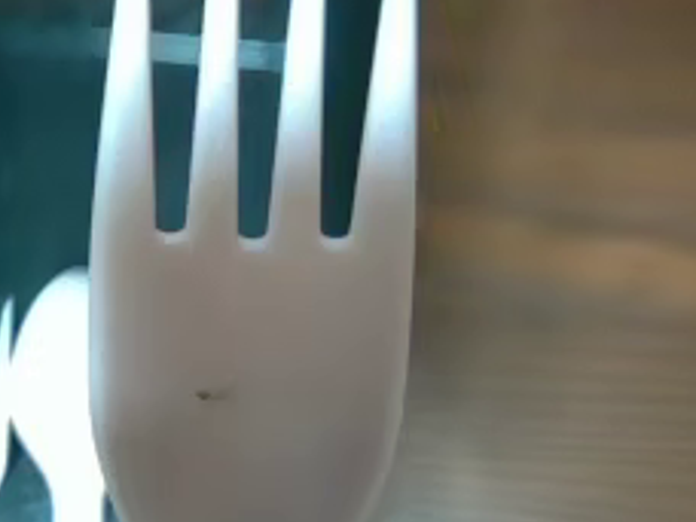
Input: From the camera's point of view, is the spot at pixel (x=251, y=514) or the spot at pixel (x=53, y=13) farther away?
Output: The spot at pixel (x=53, y=13).
Input: How far back from the lens is the spot at pixel (x=453, y=383)?
Output: 25.2 centimeters.
Input: How far off is the spot at pixel (x=557, y=511) from whoever took this picture?
Output: 25.3 centimeters.
Input: Estimate the camera's range to the spot at pixel (x=59, y=306).
Output: 24.5 centimeters.
